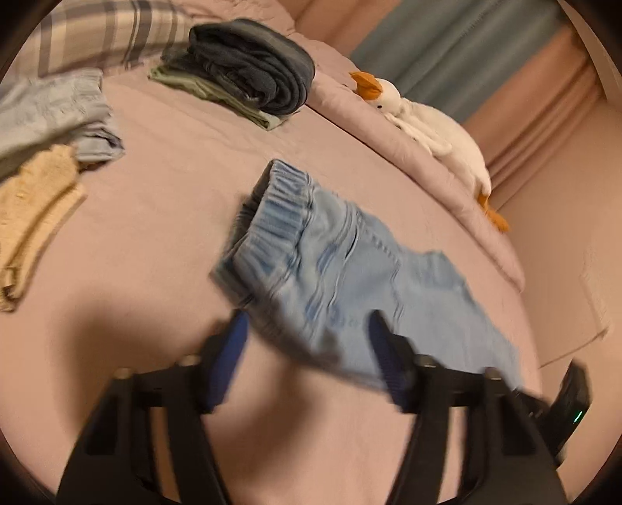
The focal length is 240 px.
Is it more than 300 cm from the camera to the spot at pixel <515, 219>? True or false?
false
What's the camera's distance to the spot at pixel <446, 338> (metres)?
0.248 m
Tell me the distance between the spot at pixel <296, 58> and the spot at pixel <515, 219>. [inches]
70.3 in
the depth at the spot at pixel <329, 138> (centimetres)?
40.7 cm
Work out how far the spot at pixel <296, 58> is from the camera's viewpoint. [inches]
11.4 in
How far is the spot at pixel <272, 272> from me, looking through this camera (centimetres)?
13.1 cm
